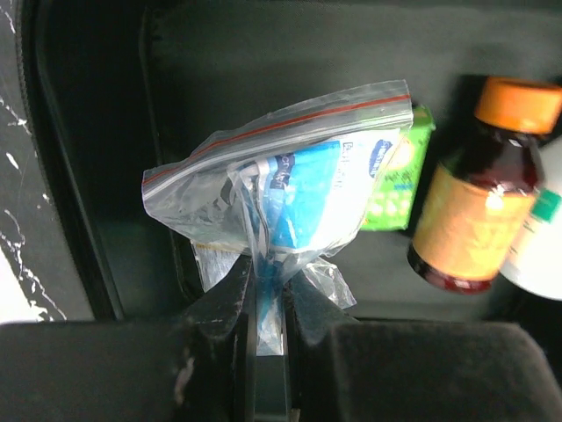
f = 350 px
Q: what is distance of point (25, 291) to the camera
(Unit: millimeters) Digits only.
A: 271
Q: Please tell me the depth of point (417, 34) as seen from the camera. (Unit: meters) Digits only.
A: 0.15
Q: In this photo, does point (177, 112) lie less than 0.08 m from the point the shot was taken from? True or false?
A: false
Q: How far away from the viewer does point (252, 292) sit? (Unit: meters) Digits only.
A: 0.10
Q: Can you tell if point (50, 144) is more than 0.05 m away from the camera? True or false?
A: true
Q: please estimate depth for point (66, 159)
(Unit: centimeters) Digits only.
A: 11
